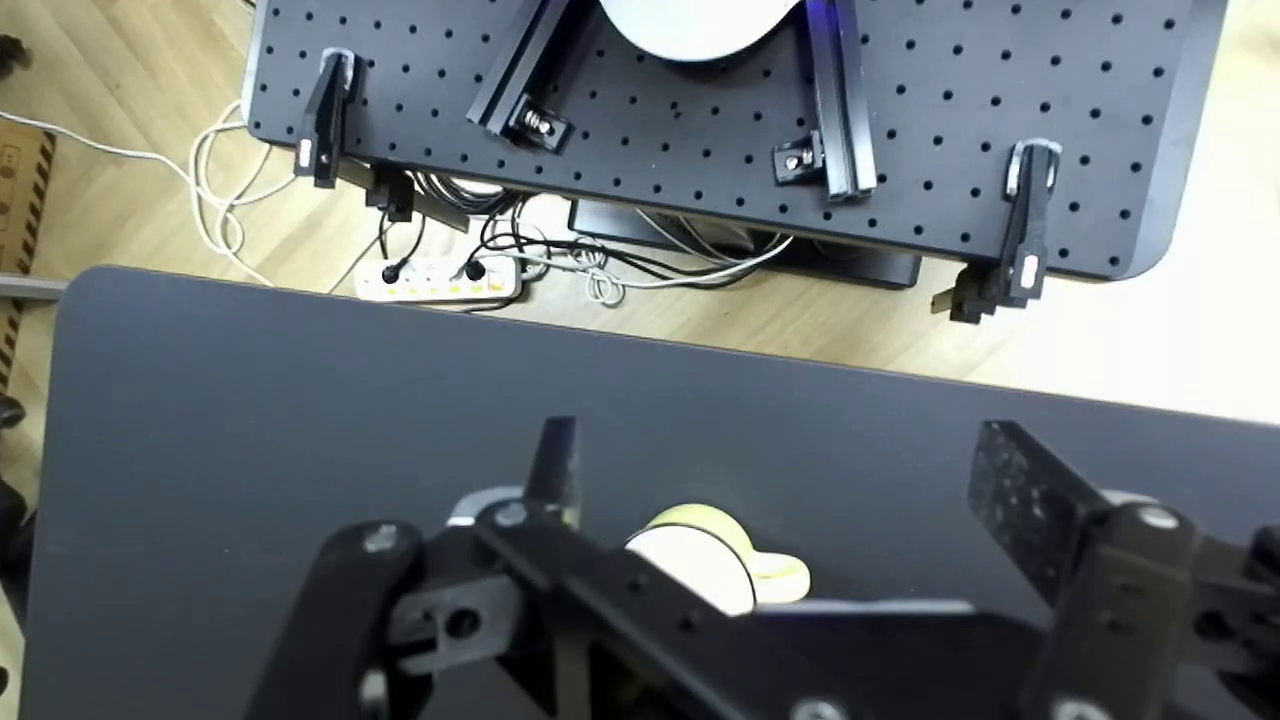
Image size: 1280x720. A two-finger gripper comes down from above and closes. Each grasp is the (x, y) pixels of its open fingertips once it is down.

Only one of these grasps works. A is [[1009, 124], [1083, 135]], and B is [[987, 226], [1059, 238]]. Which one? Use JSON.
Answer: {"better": "B", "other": "slips"}

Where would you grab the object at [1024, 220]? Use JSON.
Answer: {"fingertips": [[988, 220], [1056, 228]]}

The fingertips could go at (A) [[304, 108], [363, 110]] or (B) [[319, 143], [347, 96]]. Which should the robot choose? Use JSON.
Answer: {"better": "A", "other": "too_narrow"}

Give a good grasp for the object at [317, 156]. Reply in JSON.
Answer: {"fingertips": [[296, 125], [368, 126]]}

